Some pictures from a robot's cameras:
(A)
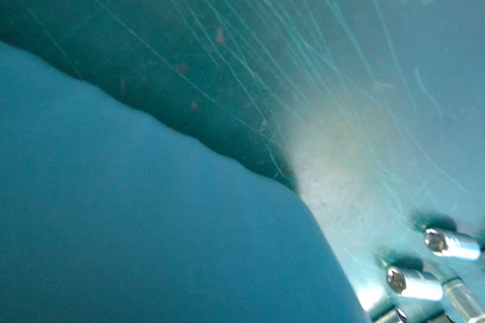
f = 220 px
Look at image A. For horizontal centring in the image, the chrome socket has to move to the left.
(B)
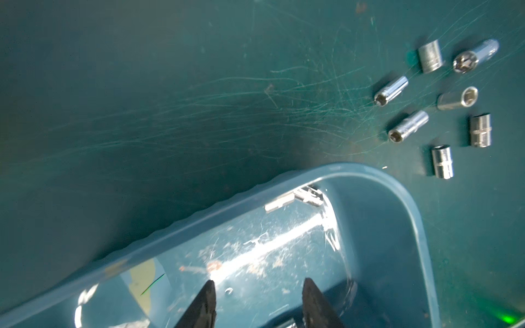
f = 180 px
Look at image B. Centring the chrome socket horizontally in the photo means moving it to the left.
